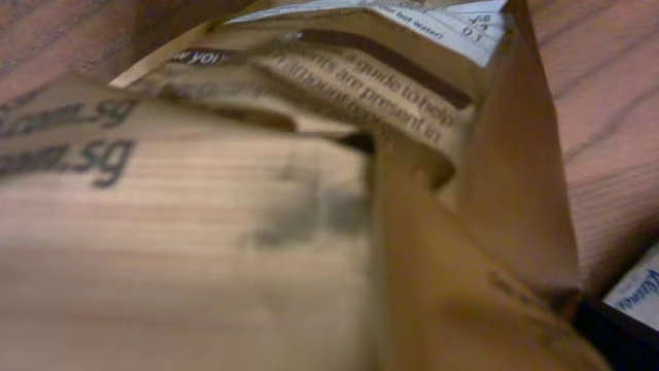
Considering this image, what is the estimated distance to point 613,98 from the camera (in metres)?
0.110

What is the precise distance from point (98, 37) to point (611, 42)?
0.160 meters

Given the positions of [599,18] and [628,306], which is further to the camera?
[628,306]

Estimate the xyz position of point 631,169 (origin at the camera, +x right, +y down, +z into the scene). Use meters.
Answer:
(0.113, -0.005, 0.122)

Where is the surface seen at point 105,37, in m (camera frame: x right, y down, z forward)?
(-0.070, -0.047, 0.105)

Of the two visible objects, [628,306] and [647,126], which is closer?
[647,126]

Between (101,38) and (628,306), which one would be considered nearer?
(101,38)

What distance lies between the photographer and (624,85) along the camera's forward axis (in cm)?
10.8

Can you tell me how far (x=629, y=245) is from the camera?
140mm

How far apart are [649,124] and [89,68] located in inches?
7.51

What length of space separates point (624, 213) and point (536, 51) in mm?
81

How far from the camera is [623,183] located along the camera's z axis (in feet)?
0.411

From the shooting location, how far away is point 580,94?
4.32 inches

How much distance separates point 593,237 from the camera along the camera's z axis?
0.138 metres

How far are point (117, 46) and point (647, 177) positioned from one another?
7.58 inches

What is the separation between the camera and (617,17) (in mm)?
99

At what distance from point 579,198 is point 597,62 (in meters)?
0.052

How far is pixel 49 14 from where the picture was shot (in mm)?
102

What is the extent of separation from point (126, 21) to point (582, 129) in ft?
0.509

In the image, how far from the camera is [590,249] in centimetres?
14.1

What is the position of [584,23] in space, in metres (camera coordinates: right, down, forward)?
(0.078, -0.048, 0.100)
